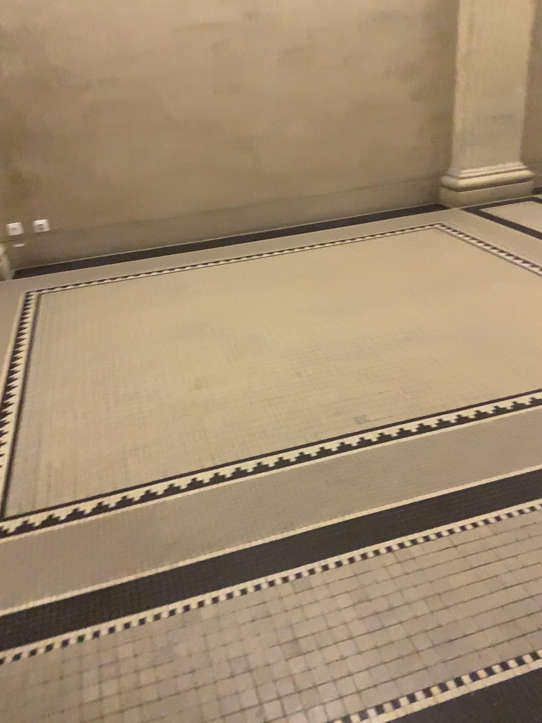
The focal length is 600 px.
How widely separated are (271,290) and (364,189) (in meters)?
1.83

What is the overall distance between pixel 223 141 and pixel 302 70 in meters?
0.78

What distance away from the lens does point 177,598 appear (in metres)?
1.63

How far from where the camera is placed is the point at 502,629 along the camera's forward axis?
147 cm

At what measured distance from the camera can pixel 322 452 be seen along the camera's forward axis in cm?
218

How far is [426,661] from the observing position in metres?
1.41

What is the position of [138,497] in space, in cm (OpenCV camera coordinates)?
(-45, 49, 203)

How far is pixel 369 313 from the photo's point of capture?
10.6ft

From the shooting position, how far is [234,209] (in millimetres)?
4754

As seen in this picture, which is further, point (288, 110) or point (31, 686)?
point (288, 110)

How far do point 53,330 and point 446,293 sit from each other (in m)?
2.23

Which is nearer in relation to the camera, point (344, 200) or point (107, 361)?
point (107, 361)

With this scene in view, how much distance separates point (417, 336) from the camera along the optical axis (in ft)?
9.62

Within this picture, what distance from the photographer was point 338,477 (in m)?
2.04

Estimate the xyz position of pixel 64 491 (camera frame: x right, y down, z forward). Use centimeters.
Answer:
(-72, 48, 209)

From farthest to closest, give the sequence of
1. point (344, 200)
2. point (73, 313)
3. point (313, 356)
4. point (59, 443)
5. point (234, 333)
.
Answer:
point (344, 200) > point (73, 313) > point (234, 333) > point (313, 356) > point (59, 443)

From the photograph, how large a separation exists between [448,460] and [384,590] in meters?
0.62

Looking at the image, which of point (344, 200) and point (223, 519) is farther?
point (344, 200)

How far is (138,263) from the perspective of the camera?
14.4 feet

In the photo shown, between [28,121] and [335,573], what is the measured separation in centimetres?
376

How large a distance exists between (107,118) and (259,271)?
5.13 ft

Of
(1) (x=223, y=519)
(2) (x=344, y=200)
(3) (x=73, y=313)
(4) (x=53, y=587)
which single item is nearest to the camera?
(4) (x=53, y=587)

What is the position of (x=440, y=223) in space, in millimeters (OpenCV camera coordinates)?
(1333, -1019, 4668)
